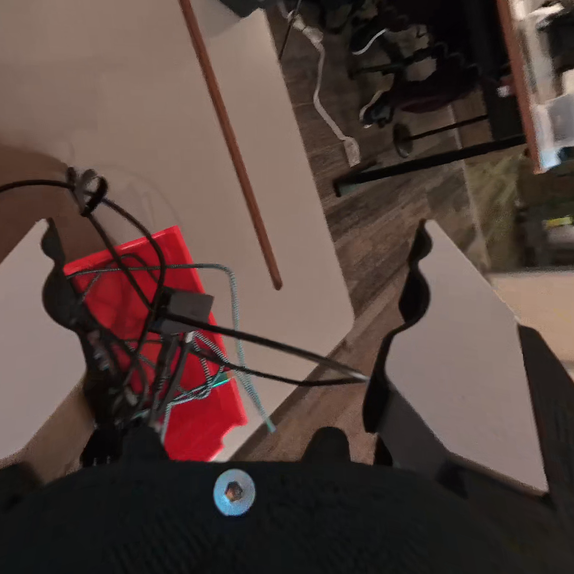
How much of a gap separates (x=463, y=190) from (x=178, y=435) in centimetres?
375.5

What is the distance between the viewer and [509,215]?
15.427ft

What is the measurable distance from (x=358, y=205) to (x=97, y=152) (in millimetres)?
1923

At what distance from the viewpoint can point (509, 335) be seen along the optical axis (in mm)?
88

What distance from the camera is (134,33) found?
0.380 metres

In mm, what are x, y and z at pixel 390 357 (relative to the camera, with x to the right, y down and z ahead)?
(20, 13, 80)

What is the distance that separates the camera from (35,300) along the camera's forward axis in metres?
0.082

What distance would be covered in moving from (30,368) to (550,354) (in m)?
0.105

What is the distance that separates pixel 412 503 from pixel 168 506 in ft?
0.107

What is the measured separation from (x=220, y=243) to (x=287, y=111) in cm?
27.8

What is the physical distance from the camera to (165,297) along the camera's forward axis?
0.757 ft

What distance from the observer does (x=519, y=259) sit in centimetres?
458.2

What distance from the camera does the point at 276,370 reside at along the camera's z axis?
0.567 meters

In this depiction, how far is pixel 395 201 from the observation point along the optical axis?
8.213ft

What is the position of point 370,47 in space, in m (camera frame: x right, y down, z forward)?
(0.510, -1.515, 2.196)

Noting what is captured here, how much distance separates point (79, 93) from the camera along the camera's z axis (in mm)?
337

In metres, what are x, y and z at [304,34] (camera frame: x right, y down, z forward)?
(0.081, -1.324, 1.767)

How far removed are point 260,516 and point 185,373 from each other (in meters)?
0.351
